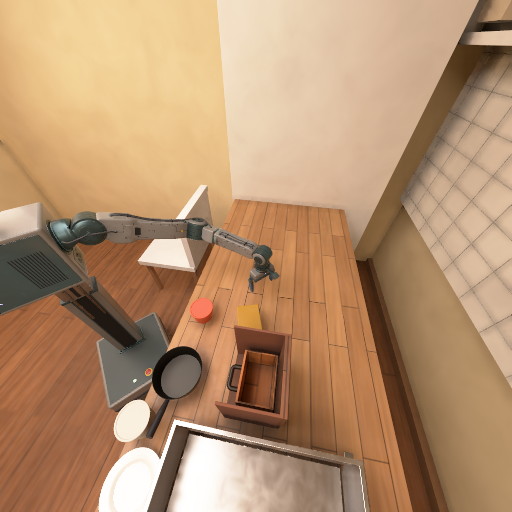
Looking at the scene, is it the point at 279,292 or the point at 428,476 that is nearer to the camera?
the point at 279,292

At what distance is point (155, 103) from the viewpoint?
1674 mm

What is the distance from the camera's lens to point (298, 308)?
1.022 metres

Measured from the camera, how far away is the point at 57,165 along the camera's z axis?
2254 millimetres

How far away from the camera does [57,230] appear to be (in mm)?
696

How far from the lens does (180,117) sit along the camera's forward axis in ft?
5.632

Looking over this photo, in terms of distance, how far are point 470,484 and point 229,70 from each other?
2.479 m

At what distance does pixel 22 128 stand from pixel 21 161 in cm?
47.0

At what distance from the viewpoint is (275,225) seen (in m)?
1.479

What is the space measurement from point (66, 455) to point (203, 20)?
2.876m

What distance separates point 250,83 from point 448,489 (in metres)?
2.507

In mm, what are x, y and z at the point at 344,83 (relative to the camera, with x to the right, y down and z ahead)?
(472, -919, 1105)

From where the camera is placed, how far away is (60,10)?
137.7cm

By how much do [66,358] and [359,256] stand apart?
301.3 cm

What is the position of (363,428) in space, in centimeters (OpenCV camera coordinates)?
(36.7, 58.9, 70.8)

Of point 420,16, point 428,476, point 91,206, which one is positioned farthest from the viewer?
point 91,206

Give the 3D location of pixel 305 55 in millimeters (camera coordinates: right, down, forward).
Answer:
(252, -1019, 1054)

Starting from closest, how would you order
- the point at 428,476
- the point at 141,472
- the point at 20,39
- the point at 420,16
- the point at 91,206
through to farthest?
the point at 141,472 → the point at 420,16 → the point at 428,476 → the point at 20,39 → the point at 91,206

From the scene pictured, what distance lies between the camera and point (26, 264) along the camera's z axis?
0.672 meters

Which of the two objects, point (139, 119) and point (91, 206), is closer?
point (139, 119)

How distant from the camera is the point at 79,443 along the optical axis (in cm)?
135.2

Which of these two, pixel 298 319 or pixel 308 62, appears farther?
pixel 308 62

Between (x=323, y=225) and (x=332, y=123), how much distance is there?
24.59 inches
